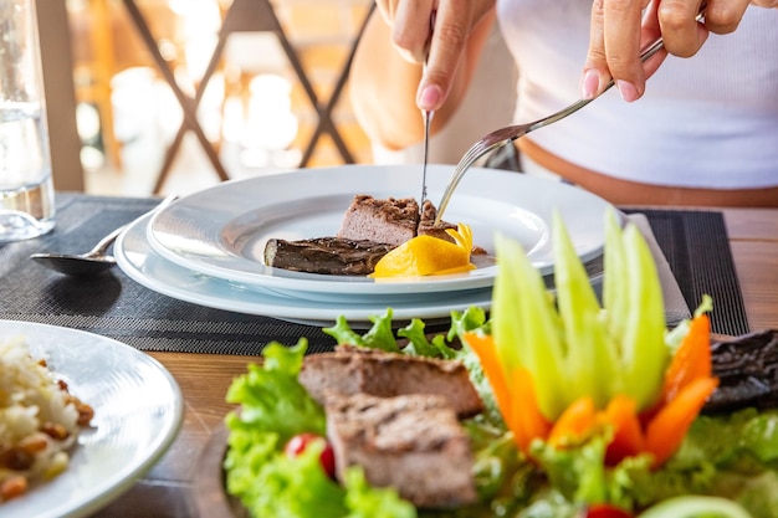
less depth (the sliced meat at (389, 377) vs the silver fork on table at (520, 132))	sliced meat
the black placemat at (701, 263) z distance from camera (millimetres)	782
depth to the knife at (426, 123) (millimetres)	839
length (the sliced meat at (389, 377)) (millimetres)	68
